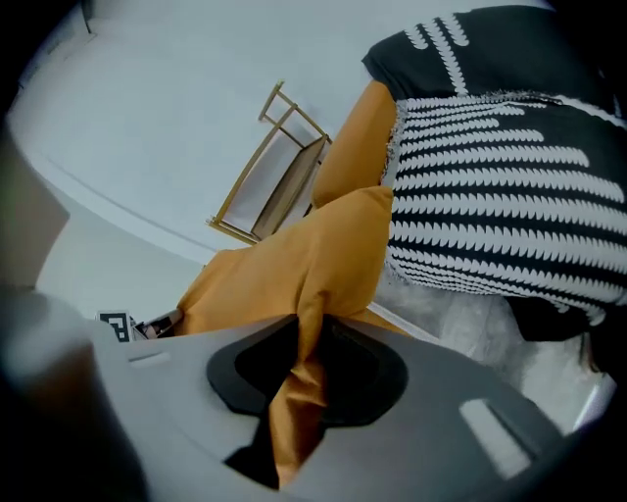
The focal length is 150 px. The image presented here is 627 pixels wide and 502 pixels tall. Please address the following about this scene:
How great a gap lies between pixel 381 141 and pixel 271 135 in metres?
0.45

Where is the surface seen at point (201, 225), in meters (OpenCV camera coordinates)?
(-0.615, -0.129, 0.709)

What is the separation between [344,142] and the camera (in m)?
0.33

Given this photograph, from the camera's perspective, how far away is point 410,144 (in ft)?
1.11

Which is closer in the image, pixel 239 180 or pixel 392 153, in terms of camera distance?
pixel 392 153

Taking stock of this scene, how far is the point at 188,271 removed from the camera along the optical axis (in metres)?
0.82

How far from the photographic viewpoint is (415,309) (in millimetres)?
491

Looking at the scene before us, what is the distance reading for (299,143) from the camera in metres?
0.86

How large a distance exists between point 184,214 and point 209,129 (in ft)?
1.63

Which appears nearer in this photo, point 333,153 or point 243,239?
point 333,153

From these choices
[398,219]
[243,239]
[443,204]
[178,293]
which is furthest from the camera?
[178,293]

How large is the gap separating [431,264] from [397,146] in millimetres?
356

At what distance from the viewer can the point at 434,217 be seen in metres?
0.26

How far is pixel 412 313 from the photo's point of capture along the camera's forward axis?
1.611ft

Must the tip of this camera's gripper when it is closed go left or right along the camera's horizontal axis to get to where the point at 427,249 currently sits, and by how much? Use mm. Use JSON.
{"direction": "right", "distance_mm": 255}

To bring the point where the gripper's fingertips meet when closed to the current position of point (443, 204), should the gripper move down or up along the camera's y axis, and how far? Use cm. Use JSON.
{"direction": "up", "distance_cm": 14.6}

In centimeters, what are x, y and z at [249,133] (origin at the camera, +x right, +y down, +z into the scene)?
(-38.2, -70.2, 73.0)

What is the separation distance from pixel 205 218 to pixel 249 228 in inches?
10.43

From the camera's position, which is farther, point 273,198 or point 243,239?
point 273,198

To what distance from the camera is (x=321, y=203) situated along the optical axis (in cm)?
31.5

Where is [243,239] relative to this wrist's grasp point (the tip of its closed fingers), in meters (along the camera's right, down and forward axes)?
(-0.286, -0.093, 0.493)

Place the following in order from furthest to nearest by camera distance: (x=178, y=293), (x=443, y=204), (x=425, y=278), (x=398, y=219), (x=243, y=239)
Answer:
1. (x=178, y=293)
2. (x=243, y=239)
3. (x=425, y=278)
4. (x=398, y=219)
5. (x=443, y=204)

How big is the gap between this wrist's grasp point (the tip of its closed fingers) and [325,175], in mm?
310

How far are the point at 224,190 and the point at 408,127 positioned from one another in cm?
90.3

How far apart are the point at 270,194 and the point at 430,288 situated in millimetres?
975

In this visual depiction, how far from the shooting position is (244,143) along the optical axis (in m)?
0.73

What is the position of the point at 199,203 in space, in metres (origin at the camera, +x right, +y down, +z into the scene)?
(-0.615, -0.249, 0.678)
